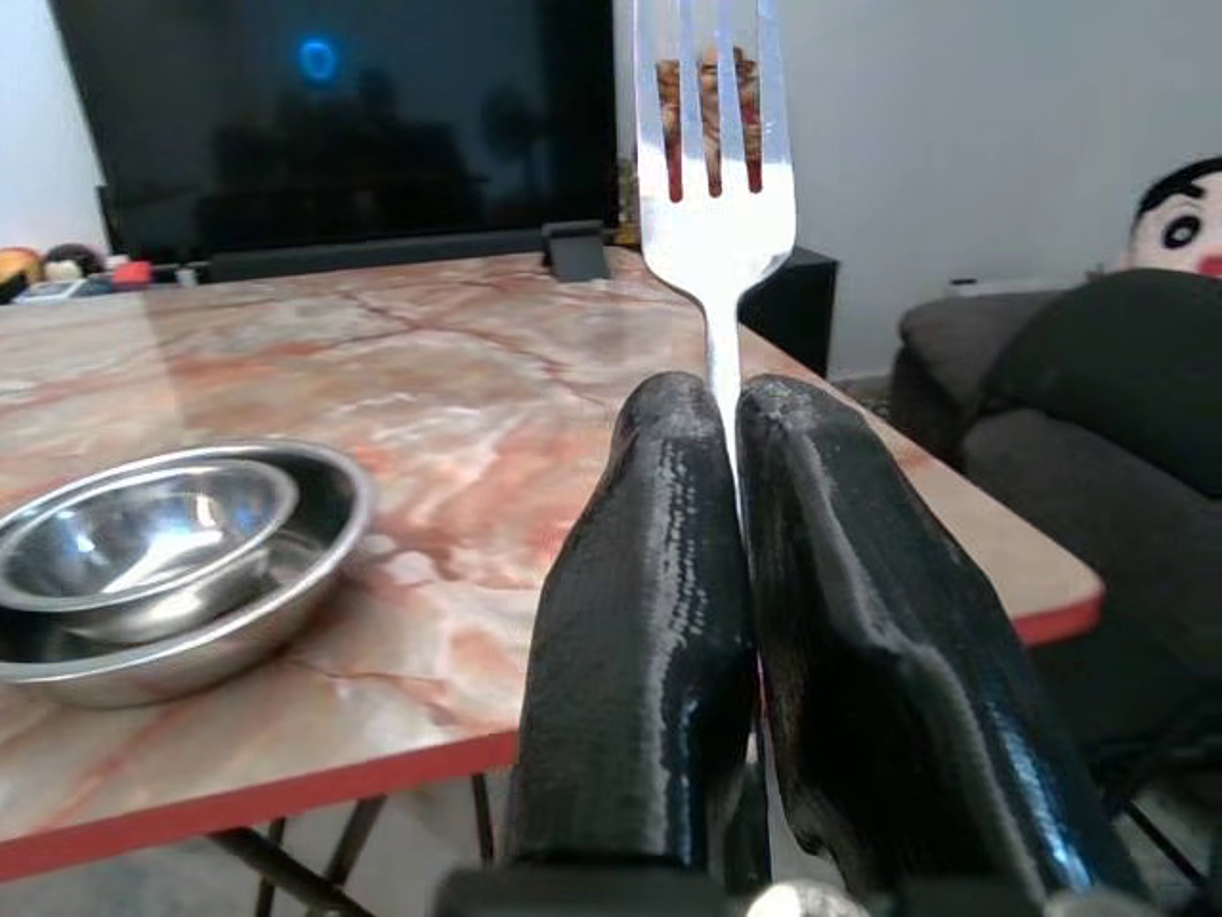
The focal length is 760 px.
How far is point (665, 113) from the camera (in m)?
0.121
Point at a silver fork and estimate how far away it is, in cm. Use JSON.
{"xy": [711, 247], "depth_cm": 11.6}
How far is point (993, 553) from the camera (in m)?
0.375
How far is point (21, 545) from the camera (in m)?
0.331
